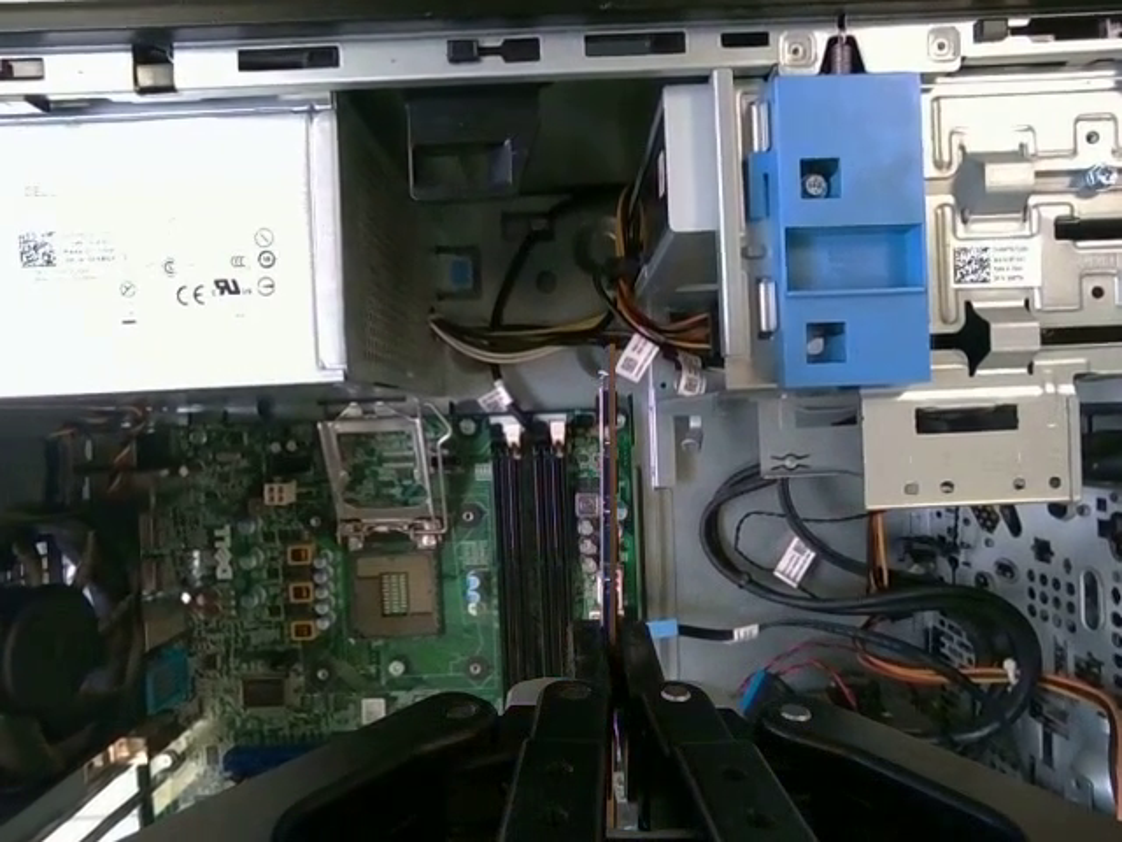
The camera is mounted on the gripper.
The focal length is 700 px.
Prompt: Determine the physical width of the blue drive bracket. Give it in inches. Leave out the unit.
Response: 1.8

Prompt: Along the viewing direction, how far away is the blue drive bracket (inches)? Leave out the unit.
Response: 7.1

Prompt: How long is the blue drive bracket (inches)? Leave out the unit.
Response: 3.2

